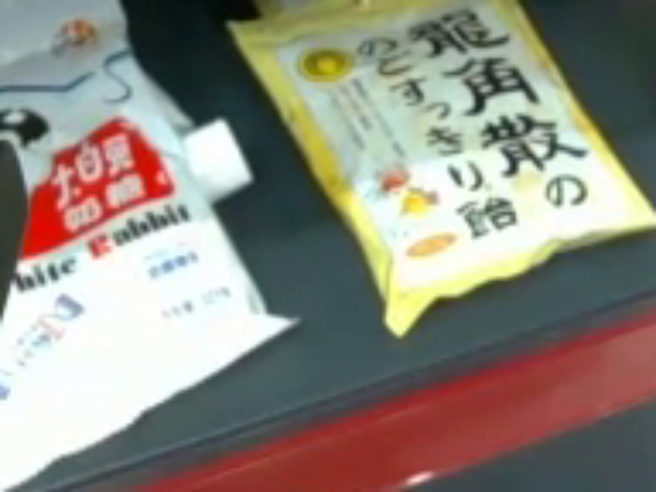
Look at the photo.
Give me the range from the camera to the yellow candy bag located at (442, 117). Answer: Looks like 49.3 centimetres.
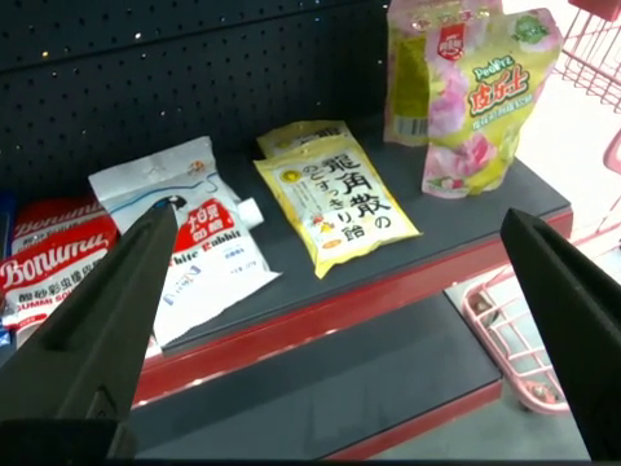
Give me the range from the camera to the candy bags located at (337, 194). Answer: Looks like 49.7 centimetres.
